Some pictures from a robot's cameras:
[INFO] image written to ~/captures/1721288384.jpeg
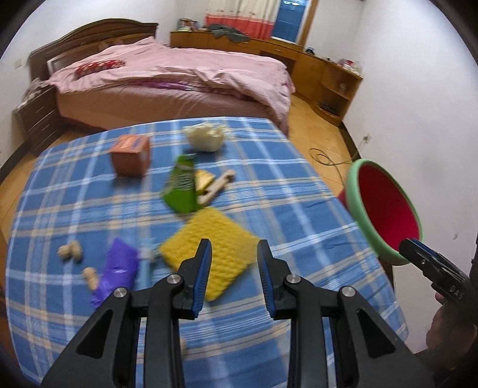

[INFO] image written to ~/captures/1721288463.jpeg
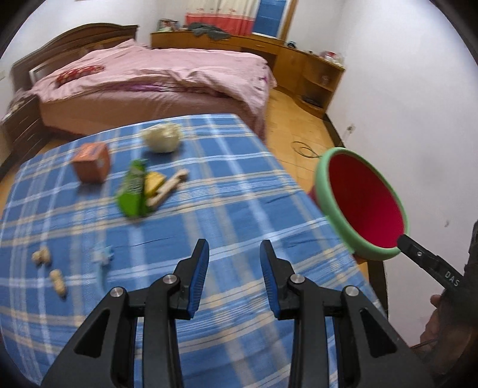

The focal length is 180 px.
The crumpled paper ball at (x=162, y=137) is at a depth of 25.1 centimetres.
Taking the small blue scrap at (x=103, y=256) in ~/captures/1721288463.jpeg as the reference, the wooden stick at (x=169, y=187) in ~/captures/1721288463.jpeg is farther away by 7.7 centimetres.
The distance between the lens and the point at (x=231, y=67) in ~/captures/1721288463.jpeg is 95.3 centimetres.
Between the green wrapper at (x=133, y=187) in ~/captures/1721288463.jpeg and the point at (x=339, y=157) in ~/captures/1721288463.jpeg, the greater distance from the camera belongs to the point at (x=339, y=157) in ~/captures/1721288463.jpeg.
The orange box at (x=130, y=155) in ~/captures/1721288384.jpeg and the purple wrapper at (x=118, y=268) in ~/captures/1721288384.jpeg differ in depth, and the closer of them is the purple wrapper.
